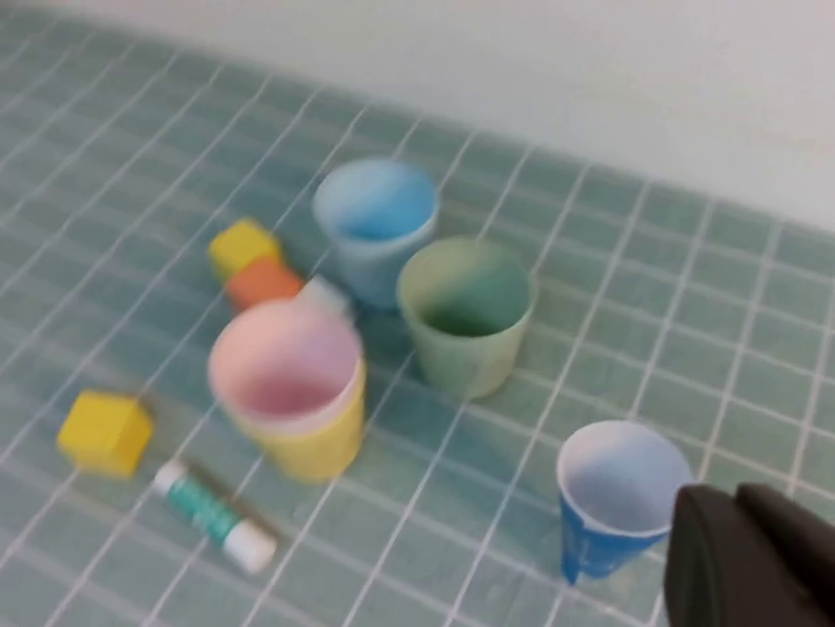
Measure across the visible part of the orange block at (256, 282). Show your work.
Real size ≈ 4.6 cm
Opposite edges: (225, 291), (293, 273)
Size in pixels = √((293 − 225)² + (291 − 273)²) = 70 px
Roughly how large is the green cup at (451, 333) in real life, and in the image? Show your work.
Real size ≈ 9.6 cm
Opposite edges: (434, 384), (484, 241)
Size in pixels = √((484 − 434)² + (384 − 241)²) = 151 px
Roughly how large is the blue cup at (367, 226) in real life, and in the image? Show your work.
Real size ≈ 8.5 cm
Opposite edges: (342, 274), (402, 163)
Size in pixels = √((402 − 342)² + (274 − 163)²) = 126 px
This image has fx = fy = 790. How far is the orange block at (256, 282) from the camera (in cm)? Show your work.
Depth = focal length × real size ÷ size in pixels = 790 × 4.6 ÷ 70 = 51.9 cm
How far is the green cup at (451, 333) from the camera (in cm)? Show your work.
Depth = focal length × real size ÷ size in pixels = 790 × 9.6 ÷ 151 = 50.2 cm
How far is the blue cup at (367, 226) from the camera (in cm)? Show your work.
Depth = focal length × real size ÷ size in pixels = 790 × 8.5 ÷ 126 = 53.3 cm
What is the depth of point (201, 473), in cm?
48.5
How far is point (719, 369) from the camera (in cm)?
52.4
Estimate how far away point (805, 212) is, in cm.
58.8
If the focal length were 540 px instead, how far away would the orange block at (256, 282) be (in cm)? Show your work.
Depth = focal length × real size ÷ size in pixels = 540 × 4.6 ÷ 70 = 35.5 cm
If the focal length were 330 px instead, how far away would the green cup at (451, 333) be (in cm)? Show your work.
Depth = focal length × real size ÷ size in pixels = 330 × 9.6 ÷ 151 = 21.0 cm
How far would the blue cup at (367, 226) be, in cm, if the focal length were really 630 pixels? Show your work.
Depth = focal length × real size ÷ size in pixels = 630 × 8.5 ÷ 126 = 42.5 cm
